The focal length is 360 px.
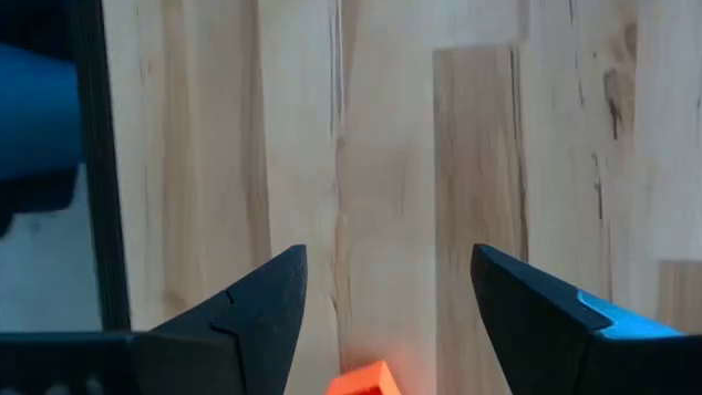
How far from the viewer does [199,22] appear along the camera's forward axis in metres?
0.19

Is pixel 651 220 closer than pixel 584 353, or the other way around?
pixel 584 353

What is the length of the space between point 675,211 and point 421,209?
0.11m

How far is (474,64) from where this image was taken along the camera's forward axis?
0.17 meters

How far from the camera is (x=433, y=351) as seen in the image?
7.34 inches

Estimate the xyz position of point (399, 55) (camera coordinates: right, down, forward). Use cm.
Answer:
(2.4, -6.9, 17.3)

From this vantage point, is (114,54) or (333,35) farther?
(114,54)

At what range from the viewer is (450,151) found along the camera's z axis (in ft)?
0.57

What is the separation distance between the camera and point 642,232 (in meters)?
0.16

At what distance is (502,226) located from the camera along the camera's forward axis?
172 mm

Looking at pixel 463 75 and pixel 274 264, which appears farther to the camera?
pixel 463 75

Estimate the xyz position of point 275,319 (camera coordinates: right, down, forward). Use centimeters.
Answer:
(-1.6, 2.6, 7.6)

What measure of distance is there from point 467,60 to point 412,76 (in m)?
0.03

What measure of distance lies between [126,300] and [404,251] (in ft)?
0.58

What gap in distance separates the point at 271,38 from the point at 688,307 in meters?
0.24

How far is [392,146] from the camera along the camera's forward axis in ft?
0.59

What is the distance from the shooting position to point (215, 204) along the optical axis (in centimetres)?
20.3

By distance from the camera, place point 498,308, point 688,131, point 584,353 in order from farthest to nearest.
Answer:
point 688,131 > point 498,308 > point 584,353

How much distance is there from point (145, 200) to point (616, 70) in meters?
0.25

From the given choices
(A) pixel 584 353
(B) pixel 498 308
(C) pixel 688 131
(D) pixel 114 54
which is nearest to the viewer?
(A) pixel 584 353

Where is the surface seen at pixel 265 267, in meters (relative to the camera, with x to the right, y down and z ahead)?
(-0.021, 0.017, 0.088)

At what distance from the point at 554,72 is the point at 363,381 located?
17.9 cm

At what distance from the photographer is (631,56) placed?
152mm
